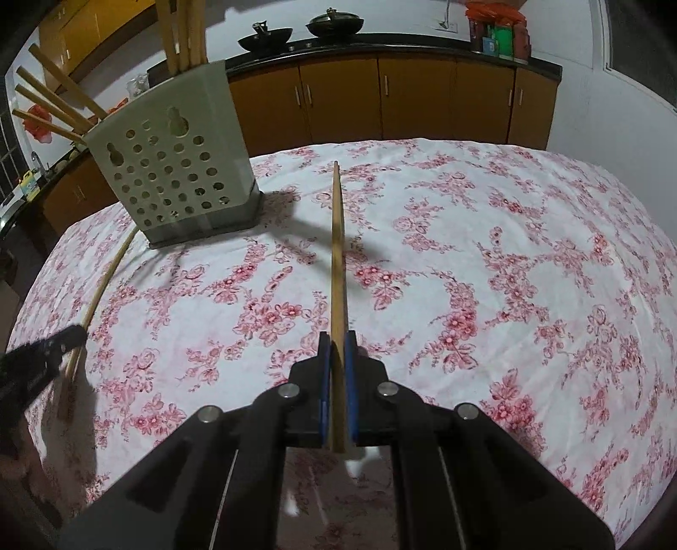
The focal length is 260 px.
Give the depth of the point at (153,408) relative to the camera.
~4.6 in
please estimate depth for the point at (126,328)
~6.3 in
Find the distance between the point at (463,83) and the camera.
~37.7 in
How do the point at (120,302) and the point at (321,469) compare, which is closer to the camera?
The point at (321,469)
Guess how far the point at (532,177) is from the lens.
~9.5 in
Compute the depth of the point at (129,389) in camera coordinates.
~4.9 in
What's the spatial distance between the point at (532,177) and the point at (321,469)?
~14.2 in
